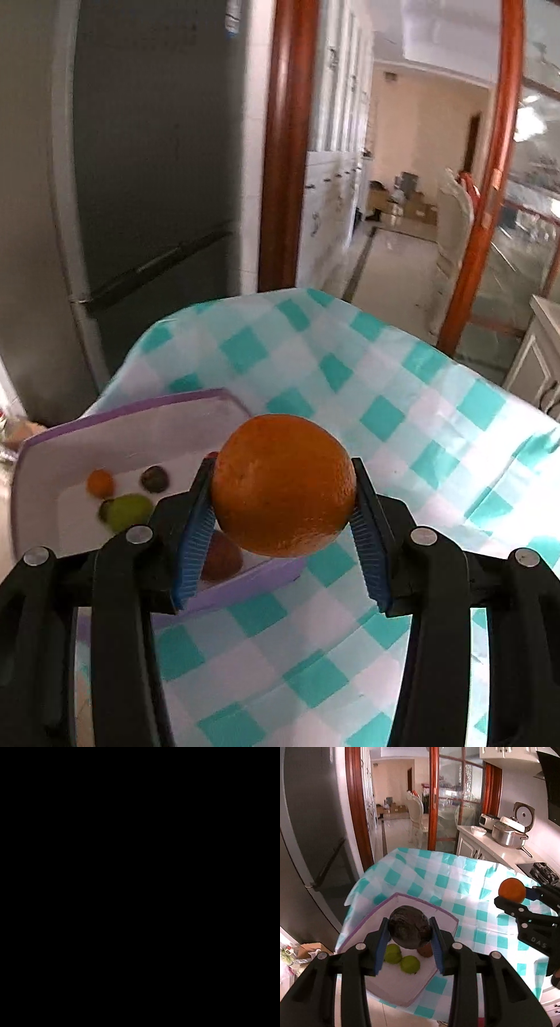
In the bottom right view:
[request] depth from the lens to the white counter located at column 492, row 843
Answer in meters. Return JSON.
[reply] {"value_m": 0.964}
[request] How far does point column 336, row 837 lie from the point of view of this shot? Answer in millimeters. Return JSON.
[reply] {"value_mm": 796}
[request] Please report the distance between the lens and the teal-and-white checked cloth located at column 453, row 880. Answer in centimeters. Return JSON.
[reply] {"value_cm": 62.0}
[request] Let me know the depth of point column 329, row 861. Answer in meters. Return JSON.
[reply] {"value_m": 0.665}
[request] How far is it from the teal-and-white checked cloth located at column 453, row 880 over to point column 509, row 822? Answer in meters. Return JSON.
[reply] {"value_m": 0.779}
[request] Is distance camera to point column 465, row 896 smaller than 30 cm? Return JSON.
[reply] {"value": false}
